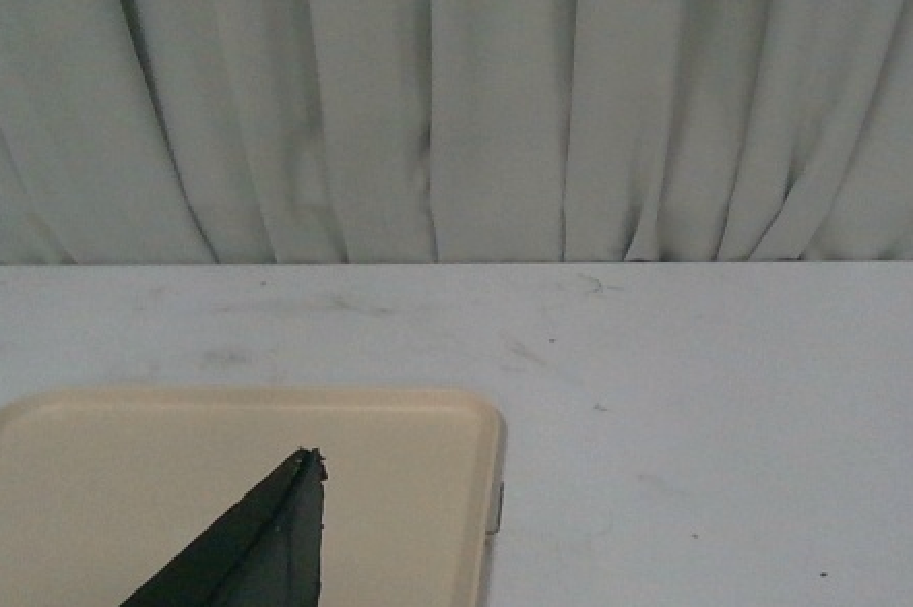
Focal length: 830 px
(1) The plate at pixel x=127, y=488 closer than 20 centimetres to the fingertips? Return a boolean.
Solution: false
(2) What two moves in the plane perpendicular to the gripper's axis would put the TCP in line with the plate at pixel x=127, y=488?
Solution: 24.4 centimetres to the left and 25.7 centimetres down
